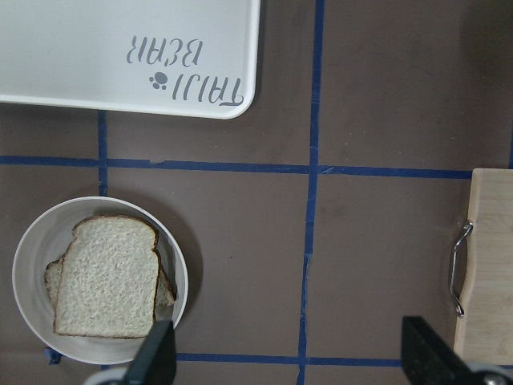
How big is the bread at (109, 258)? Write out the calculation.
True span ≈ 13.3 cm
Opposite edges: (102, 336), (113, 216)
Span in the image = √((113 - 102)² + (336 - 216)²) = 121 px
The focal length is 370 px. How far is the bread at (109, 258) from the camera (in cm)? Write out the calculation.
Distance from the camera = focal length · true span / span in the image = 370 · 13.3 / 121 = 40.7 cm
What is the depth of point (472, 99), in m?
0.427
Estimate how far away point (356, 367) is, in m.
0.465
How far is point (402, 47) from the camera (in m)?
0.419
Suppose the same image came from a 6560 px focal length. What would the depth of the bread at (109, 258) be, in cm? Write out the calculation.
Distance from the camera = focal length · true span / span in the image = 6560 · 13.3 / 121 = 721.1 cm
